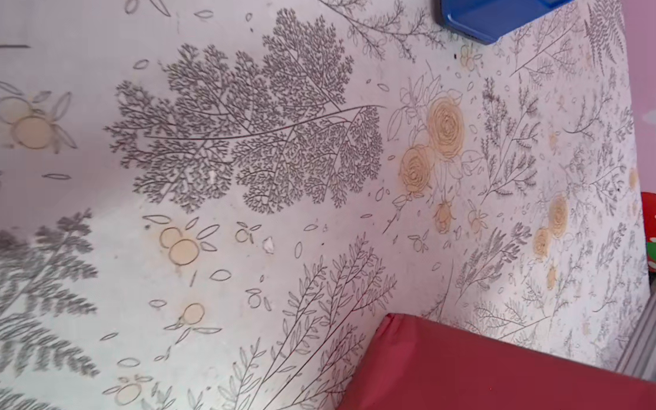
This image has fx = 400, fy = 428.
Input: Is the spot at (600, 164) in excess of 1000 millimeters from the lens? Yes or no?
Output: no
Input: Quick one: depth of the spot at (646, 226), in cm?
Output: 57.3 centimeters
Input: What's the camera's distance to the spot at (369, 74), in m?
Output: 0.222 meters
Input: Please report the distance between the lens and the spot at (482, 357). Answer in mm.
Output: 177 millimeters
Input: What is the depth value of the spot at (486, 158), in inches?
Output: 11.4 inches
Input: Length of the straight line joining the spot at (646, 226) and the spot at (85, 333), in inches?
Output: 28.6 inches
